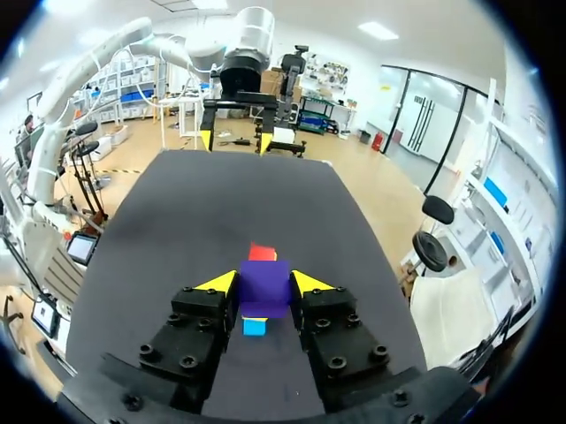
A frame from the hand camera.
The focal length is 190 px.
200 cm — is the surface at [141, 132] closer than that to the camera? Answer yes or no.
no
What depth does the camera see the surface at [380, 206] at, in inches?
about 79.4 in
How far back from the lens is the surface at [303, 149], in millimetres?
about 2440 mm
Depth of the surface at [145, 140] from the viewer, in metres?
about 2.401 m
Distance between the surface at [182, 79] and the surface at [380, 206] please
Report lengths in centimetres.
about 441.3 cm
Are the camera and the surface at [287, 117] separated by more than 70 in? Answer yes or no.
yes
